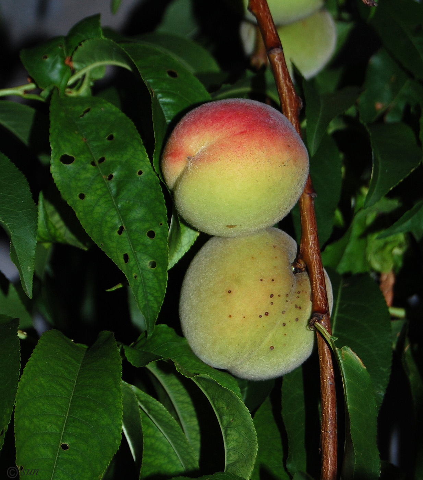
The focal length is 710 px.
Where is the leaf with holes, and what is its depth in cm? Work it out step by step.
Pixel: (112, 192)
Edge pixels: (56, 92), (152, 328)
Size in pixels = √((152 − 56)² + (328 − 92)²) = 255 px
True size ≈ 10.1 cm
Depth = focal length × true size / size in pixels = 710 × 10.1 / 255 = 28.1 cm
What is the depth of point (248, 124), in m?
0.268
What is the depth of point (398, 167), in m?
0.323
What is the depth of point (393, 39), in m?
0.375
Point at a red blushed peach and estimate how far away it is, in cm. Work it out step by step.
Pixel: (234, 166)
Edge pixels: (164, 176), (306, 158)
Size in pixels = √((306 − 164)² + (176 − 158)²) = 143 px
True size ≈ 5.4 cm
Depth = focal length × true size / size in pixels = 710 × 5.4 / 143 = 26.8 cm
